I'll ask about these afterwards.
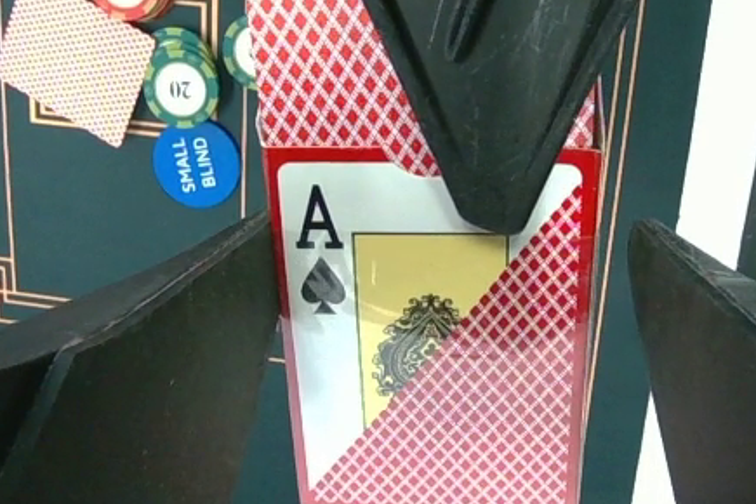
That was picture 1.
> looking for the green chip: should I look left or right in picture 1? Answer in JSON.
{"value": "left"}
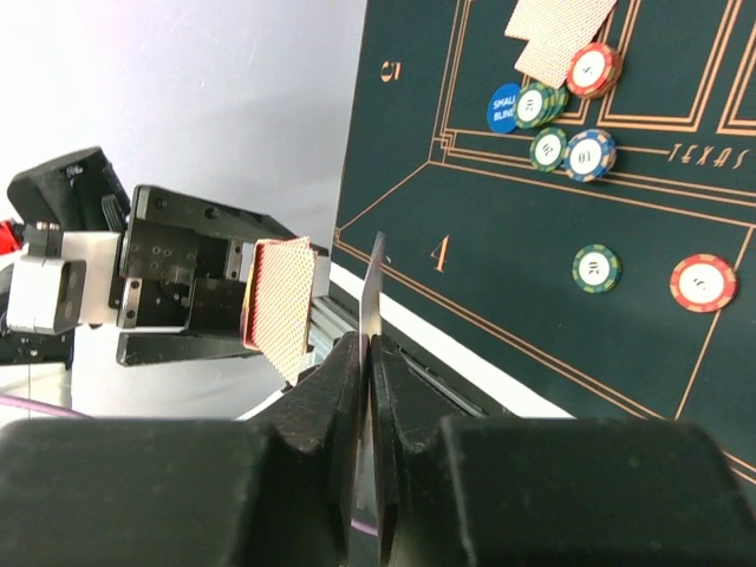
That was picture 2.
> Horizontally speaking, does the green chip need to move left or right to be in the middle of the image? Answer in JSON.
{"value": "left"}
